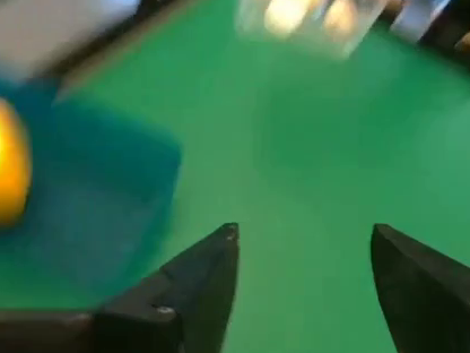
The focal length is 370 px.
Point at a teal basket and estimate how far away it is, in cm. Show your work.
Location: (85, 234)
Opposite edges: (15, 261), (70, 98)
Size in the image = sqrt((70 - 15)^2 + (261 - 98)^2) = 172 px
Actual size ≈ 13.7 cm
Distance from the camera = focal length * actual size / size in the image = 370 * 13.7 / 172 = 29.5 cm
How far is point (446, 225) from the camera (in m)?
0.416
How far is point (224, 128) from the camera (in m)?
0.407
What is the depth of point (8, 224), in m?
0.285
